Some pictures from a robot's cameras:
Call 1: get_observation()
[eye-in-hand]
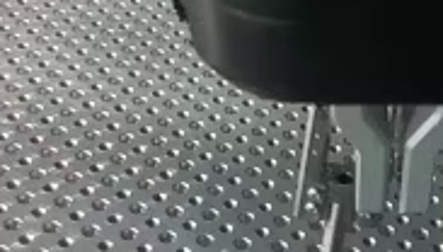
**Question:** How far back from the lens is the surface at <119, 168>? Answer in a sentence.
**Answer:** Looking through the camera, the surface at <119, 168> is about 44.6 cm away.

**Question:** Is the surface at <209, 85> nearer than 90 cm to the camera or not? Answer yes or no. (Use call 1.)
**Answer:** Yes

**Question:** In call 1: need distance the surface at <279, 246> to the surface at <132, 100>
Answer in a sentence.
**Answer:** As the crow flies, the surface at <279, 246> to the surface at <132, 100> is 15.7 cm.

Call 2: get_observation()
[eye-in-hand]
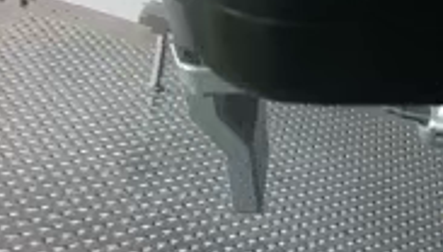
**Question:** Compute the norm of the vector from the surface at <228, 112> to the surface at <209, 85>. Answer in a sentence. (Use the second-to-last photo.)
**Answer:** The estimated distance from the surface at <209, 85> to the surface at <228, 112> is 3.0 cm.

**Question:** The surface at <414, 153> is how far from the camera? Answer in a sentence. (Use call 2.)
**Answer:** In camera coordinates, the surface at <414, 153> has a depth of 93.8 cm.

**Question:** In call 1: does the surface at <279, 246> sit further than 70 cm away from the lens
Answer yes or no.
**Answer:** No

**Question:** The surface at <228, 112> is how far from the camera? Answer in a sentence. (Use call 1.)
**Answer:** The camera is separated from the surface at <228, 112> by 49.7 cm.

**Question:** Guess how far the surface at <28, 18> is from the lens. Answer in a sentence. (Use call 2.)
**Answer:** The depth of the surface at <28, 18> is 101.3 cm.

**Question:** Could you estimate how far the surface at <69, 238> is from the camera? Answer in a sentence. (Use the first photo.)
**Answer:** The distance from the camera to the surface at <69, 238> is 40.1 cm.

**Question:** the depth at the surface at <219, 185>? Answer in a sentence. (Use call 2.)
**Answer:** Relative to the camera, the surface at <219, 185> sits at a depth of 79.5 cm.

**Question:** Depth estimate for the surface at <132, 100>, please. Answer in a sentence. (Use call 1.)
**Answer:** The surface at <132, 100> has a depth from the camera of 50.0 cm.

